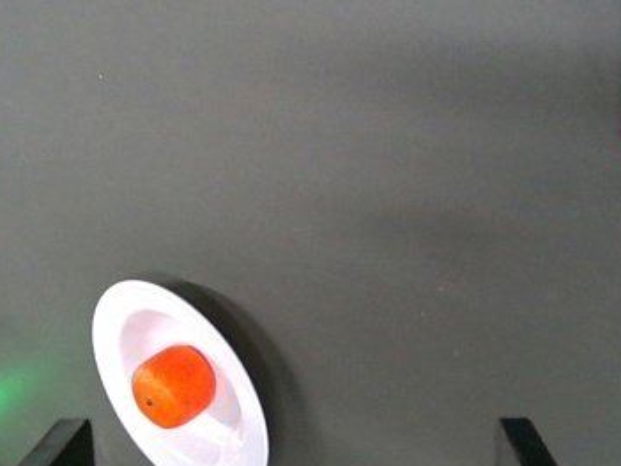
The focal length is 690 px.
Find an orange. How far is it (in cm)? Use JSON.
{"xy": [174, 383], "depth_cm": 58.2}
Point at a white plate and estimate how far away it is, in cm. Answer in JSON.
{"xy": [213, 456], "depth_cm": 62.7}
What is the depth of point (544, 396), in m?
0.424
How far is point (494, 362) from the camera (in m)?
0.438
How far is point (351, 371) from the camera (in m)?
0.517
